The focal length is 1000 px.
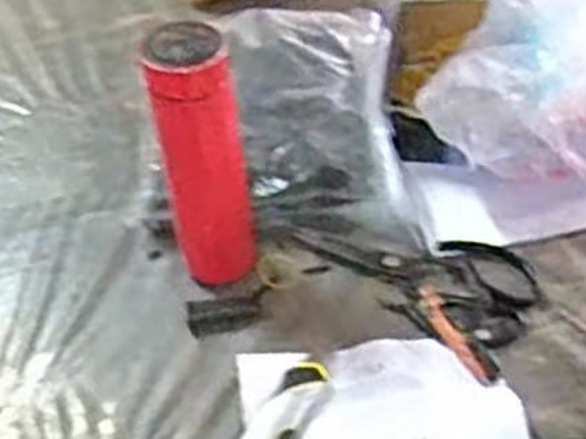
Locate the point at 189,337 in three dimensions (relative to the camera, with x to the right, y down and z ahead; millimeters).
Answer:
(-86, 98, 833)

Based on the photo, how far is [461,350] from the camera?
2.614 feet

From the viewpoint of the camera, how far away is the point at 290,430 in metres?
0.757

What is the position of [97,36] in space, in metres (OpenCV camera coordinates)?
(-0.219, -0.206, 1.157)

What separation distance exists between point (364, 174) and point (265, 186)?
89mm

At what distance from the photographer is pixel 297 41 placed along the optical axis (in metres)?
1.000

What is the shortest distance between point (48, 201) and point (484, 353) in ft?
1.452

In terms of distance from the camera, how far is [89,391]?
808mm

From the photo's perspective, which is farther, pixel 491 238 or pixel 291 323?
pixel 491 238

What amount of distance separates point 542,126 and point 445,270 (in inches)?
5.82

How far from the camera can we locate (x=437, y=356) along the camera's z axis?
79.5 cm

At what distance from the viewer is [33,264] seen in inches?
35.62

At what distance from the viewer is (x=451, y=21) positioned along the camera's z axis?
1024 mm

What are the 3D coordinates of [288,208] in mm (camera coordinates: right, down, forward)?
(-3, -10, 926)

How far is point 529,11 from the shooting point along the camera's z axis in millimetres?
873

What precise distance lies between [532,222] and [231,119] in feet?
1.052

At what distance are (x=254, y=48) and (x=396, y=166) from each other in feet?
0.629

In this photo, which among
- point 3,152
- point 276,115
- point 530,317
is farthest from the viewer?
point 3,152

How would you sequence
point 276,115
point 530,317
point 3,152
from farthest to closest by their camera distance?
point 3,152, point 276,115, point 530,317

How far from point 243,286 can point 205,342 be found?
67 mm

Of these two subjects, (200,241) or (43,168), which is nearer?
(200,241)

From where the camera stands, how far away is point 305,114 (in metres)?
0.940

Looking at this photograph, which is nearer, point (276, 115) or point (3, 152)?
point (276, 115)
